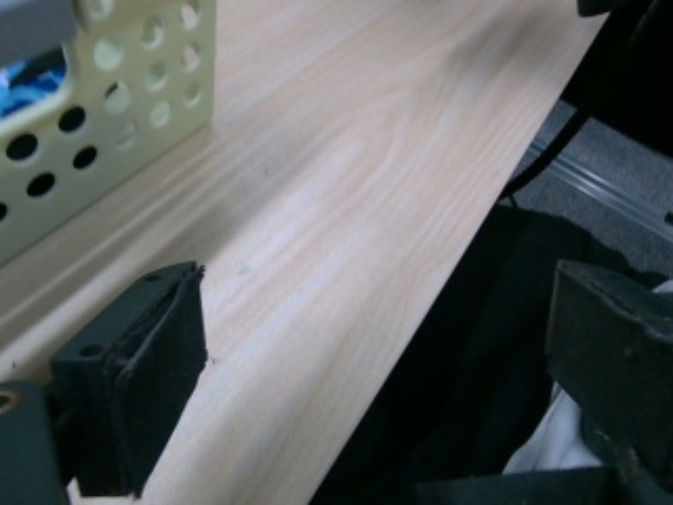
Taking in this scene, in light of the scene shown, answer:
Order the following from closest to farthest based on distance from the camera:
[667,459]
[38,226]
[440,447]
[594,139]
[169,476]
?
[667,459], [169,476], [38,226], [440,447], [594,139]

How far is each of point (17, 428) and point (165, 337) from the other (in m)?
0.024

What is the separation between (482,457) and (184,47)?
23.7cm

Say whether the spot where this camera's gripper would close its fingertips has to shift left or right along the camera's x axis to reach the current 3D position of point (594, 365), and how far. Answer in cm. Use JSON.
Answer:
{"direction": "right", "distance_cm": 3.4}

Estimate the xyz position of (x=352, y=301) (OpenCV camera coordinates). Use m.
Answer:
(0.005, 0.017, 0.157)

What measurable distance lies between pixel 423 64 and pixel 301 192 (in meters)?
0.117

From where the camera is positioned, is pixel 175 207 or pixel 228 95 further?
pixel 228 95

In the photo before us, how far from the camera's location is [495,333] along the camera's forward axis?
28.5 centimetres

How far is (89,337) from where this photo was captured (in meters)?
0.065

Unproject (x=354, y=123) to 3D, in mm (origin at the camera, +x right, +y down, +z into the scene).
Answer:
(8, -58, 206)

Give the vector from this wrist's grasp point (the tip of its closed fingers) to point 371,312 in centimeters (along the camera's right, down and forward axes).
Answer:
(0.1, 1.3, 4.3)

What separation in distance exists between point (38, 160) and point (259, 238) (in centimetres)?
6.9

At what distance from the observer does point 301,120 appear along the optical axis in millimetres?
200

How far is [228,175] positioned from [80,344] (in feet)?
0.393

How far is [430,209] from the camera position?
187 mm

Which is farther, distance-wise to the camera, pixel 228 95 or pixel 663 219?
pixel 663 219

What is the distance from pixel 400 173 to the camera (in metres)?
0.195

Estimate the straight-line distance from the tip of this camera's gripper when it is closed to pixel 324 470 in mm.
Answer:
56

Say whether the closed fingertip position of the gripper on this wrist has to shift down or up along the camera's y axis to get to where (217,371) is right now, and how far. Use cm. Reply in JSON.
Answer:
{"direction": "down", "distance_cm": 2.8}

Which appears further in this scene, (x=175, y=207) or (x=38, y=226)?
(x=175, y=207)

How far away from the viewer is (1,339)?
0.128 meters

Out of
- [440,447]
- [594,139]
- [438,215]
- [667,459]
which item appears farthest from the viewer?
[594,139]

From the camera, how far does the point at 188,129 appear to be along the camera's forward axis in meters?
0.176

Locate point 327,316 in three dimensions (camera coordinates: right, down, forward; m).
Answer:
(-0.003, 0.021, 0.152)

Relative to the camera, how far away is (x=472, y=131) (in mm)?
220

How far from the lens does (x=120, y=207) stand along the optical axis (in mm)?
158

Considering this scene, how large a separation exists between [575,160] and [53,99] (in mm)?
1590
